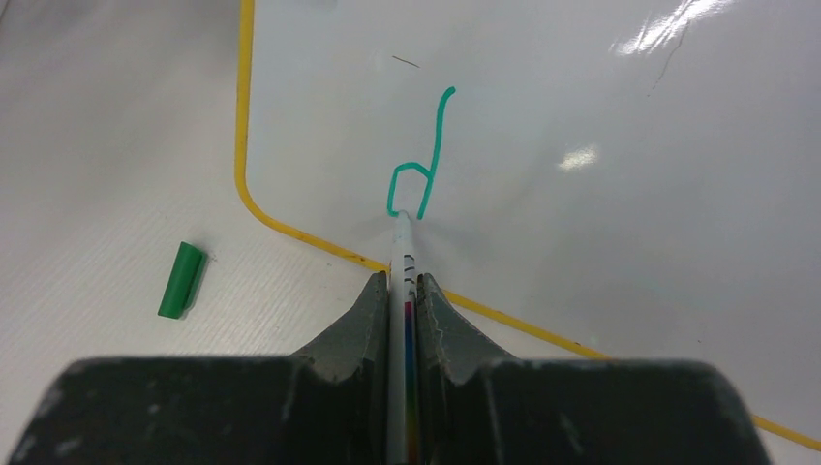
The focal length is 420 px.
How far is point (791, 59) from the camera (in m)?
0.130
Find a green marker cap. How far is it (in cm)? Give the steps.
Position in the image: (189, 262)
Opposite edges: (171, 318), (195, 247)
Size in pixels = sqrt((195 - 171)^2 + (318 - 247)^2) = 75 px
Real size ≈ 4.0 cm
Distance = focal length * real size / size in pixels = 420 * 4.0 / 75 = 22.4 cm
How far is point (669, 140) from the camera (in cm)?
15.7
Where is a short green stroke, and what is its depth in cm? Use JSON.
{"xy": [411, 165], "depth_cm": 19.3}
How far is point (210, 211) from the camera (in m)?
0.251
